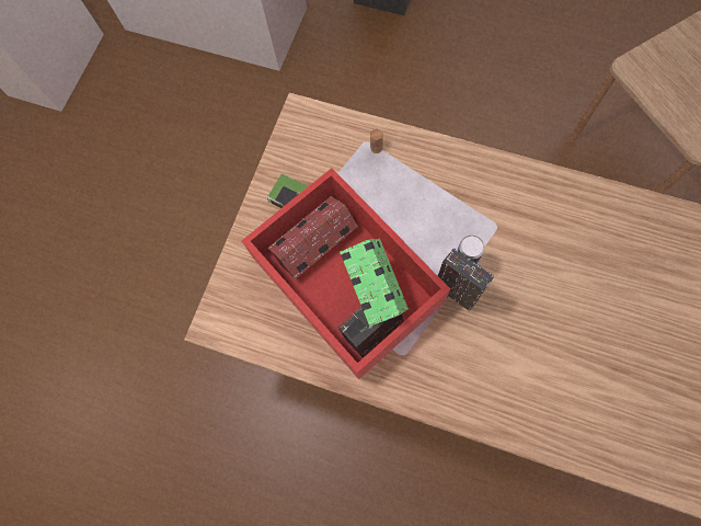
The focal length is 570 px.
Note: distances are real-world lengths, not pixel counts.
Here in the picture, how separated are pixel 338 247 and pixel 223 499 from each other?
1096 millimetres

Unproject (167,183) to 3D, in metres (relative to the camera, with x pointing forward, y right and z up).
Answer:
(2.315, -0.739, 0.320)

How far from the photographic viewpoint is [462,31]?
247.2cm

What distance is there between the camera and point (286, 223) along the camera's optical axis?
1.311m

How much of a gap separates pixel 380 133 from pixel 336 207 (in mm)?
226

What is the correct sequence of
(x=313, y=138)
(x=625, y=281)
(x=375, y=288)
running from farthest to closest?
(x=313, y=138), (x=625, y=281), (x=375, y=288)

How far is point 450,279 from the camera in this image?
120.9 centimetres

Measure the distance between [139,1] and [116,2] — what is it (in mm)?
134

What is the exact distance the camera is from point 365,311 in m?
1.135

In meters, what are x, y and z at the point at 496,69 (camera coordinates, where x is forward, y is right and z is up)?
(2.406, 0.612, 0.809)

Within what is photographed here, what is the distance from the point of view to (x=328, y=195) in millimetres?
1361

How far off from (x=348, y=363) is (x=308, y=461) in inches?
37.43

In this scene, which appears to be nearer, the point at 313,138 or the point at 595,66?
the point at 313,138

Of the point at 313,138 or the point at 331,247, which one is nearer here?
the point at 331,247

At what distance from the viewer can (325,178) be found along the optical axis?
50.61 inches

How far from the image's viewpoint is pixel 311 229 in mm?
1280

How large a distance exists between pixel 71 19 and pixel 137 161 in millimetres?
631

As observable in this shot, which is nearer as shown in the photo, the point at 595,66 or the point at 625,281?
the point at 625,281

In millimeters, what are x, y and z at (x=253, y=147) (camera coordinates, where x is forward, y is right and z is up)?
(2347, -396, 472)

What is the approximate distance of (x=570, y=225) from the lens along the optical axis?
135.3 cm

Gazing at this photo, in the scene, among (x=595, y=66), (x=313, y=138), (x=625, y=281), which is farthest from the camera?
(x=595, y=66)

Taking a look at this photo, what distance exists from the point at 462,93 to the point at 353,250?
1.488 metres

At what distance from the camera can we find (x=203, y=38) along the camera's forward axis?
241.3 centimetres
